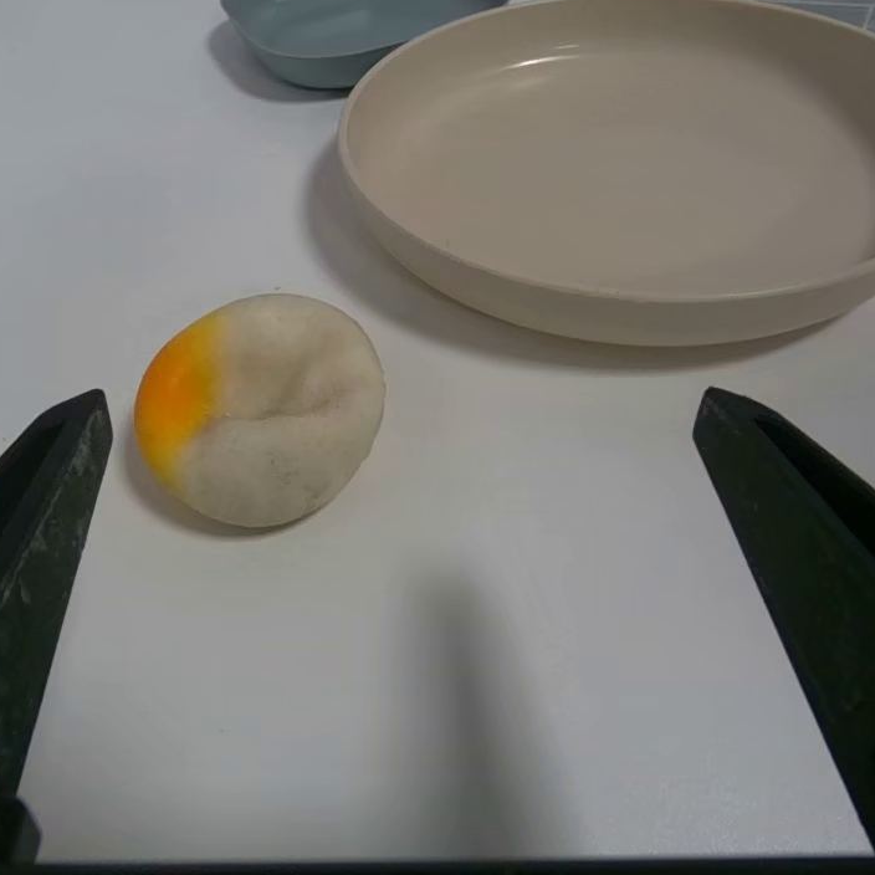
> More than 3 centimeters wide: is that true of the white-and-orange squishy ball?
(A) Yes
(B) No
(A) Yes
